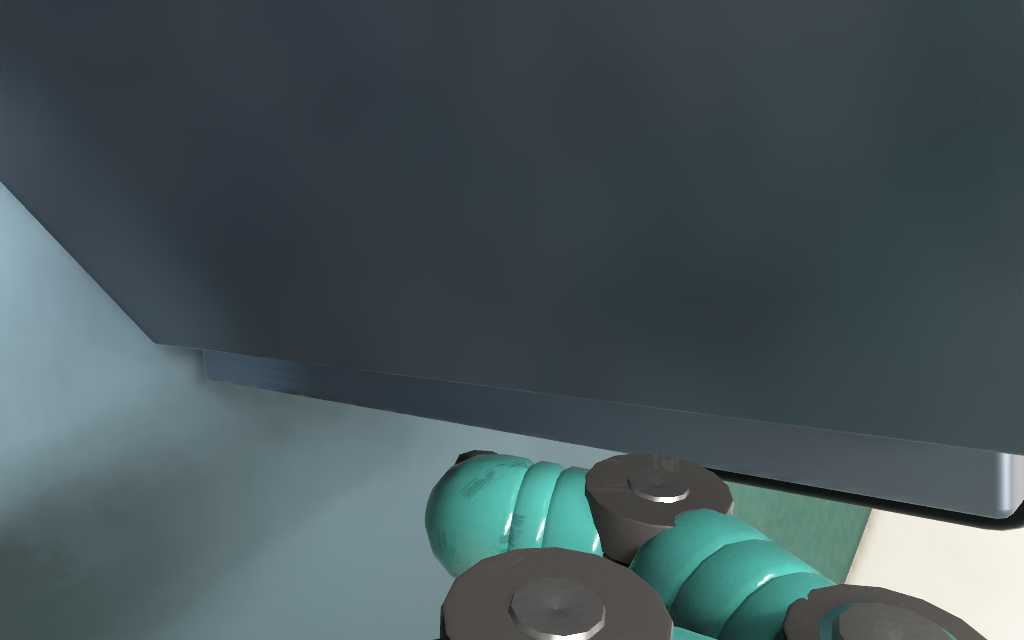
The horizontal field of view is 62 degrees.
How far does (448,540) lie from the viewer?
10.7 cm

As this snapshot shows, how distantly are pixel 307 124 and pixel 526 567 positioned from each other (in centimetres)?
8.5

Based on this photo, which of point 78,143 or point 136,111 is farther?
point 78,143

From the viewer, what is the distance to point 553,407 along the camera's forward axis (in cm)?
16.3

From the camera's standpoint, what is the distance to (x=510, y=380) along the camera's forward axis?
0.155 metres

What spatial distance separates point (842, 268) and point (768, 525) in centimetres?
233.5

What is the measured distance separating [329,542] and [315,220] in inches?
7.42

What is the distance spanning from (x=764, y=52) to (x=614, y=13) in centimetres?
1.6

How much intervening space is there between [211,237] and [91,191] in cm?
4.0

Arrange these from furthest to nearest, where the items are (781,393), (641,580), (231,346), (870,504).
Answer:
(870,504), (231,346), (781,393), (641,580)

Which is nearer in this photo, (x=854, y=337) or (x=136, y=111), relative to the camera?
(x=854, y=337)

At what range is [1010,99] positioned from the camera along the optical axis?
0.237 ft

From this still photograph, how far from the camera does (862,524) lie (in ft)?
9.033

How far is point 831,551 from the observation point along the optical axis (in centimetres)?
258.1

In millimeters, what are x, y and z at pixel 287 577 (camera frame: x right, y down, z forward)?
(-78, 89, 297)

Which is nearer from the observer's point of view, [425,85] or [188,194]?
[425,85]

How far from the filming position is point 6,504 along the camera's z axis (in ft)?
0.760

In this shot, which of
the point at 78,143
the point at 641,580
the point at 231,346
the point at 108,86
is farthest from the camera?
the point at 231,346

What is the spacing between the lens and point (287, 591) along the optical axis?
0.297 m

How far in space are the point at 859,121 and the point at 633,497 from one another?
0.049m

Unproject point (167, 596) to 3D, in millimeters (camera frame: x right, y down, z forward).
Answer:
(-106, 85, 266)

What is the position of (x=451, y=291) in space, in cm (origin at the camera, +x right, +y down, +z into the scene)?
(-1.0, -0.5, 14.3)

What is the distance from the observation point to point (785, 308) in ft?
0.342
